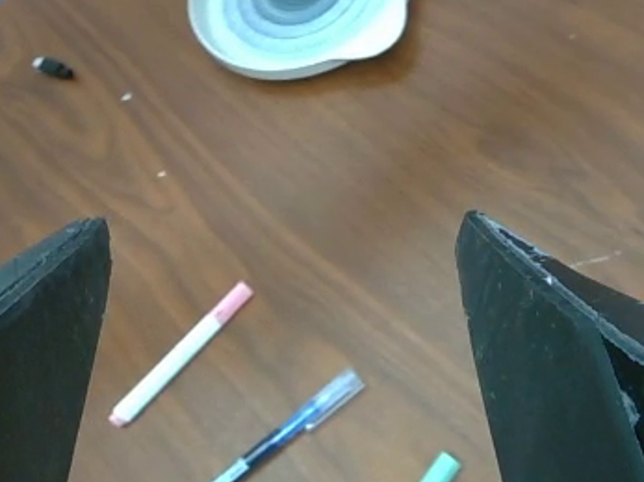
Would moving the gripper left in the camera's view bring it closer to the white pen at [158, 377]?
yes
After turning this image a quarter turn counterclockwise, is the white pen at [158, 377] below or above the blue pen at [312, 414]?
below
